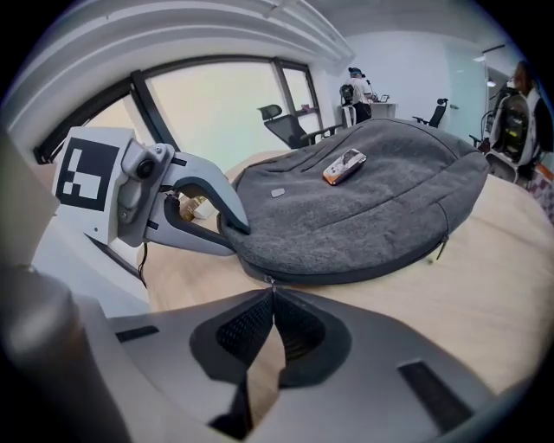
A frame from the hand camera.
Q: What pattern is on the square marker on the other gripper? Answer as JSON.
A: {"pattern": "black and white blocks"}
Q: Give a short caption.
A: Robot gripper beside a backpack in an office
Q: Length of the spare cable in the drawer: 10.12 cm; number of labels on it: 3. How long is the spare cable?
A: The spare cable is 10.12 cm long.
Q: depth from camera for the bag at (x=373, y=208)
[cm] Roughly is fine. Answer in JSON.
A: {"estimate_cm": 13}
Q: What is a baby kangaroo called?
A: A joey
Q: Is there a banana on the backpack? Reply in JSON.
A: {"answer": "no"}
